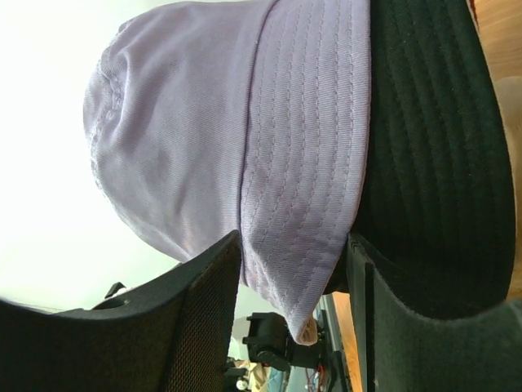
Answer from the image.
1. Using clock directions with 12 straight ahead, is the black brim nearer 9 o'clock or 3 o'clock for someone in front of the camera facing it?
9 o'clock
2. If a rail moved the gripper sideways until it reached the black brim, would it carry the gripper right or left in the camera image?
Right
